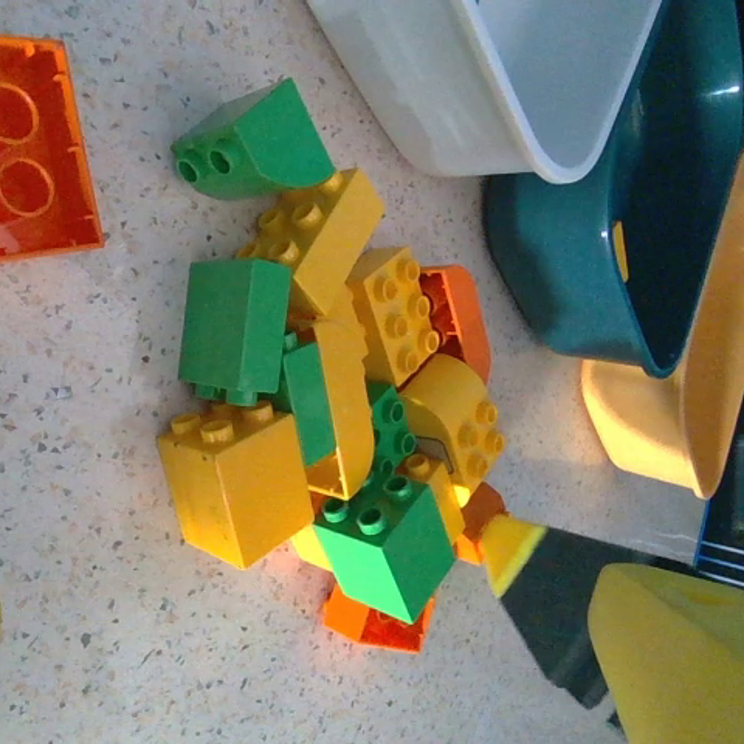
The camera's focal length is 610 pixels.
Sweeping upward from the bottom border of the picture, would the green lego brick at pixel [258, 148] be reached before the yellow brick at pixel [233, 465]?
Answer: No.
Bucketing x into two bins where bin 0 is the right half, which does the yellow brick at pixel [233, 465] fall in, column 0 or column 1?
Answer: Column 1.
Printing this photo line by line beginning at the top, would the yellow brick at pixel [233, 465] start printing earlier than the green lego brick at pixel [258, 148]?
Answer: No.
